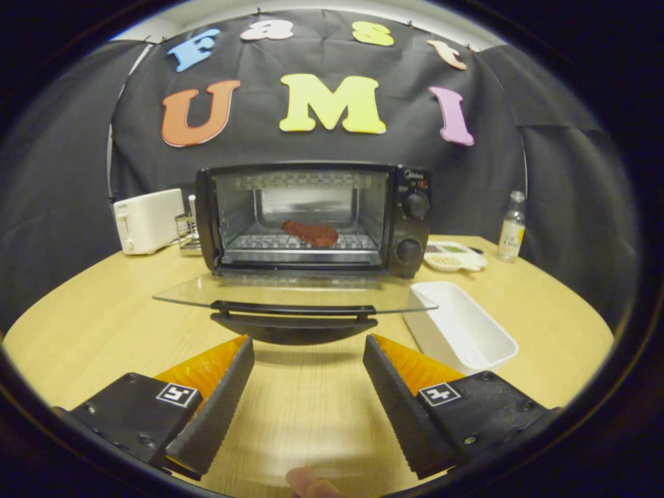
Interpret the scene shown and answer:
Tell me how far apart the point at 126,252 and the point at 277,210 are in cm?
45.2

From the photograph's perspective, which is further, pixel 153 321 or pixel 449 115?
pixel 449 115

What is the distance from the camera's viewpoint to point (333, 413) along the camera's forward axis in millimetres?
127

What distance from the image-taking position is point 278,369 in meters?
0.17

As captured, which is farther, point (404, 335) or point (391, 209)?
point (391, 209)

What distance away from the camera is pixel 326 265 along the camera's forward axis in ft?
1.11

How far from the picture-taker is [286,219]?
0.54 metres

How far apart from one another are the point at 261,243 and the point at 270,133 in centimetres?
48.9

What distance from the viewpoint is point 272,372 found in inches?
6.67

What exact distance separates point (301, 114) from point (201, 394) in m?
0.80

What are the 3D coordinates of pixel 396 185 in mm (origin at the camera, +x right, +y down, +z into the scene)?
(92, -101, 292)

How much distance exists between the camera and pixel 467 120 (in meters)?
0.61

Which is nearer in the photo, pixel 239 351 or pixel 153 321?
pixel 239 351

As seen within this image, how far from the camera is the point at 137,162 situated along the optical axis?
54.3 cm

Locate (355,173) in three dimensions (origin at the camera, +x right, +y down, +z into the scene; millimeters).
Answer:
(34, -119, 294)

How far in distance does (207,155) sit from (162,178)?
20.6cm

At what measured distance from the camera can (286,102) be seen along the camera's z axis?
58.4cm
